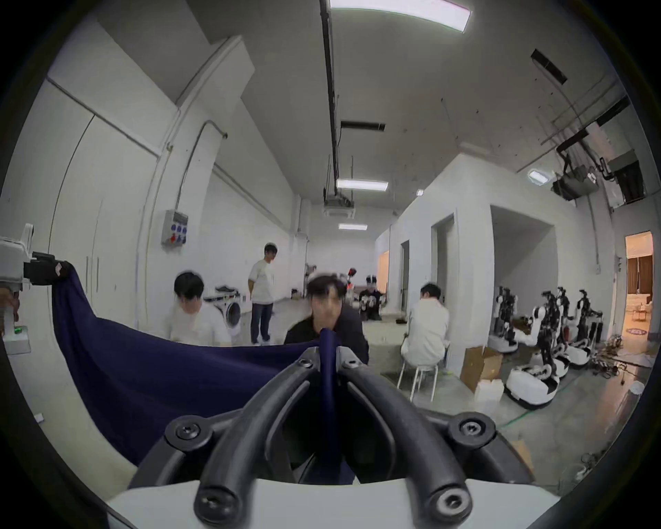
Out of the spot at (396, 133) and the spot at (221, 212), closest to the camera is the spot at (221, 212).
The estimated depth of the spot at (311, 184) from the camera is 8.3 meters.
The spot at (231, 234) sits 4.2 meters from the camera.
Measured point to point, the spot at (231, 234) and the spot at (396, 133) are 5.2 meters apart.
